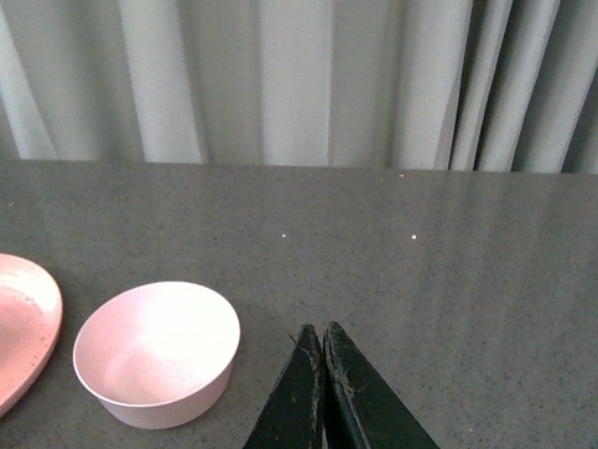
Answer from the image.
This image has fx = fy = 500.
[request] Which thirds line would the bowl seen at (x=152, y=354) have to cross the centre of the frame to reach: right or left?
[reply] right
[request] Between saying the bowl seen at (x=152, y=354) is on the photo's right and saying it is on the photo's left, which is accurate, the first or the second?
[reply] the second
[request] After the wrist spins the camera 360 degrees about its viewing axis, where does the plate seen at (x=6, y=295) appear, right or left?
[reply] left
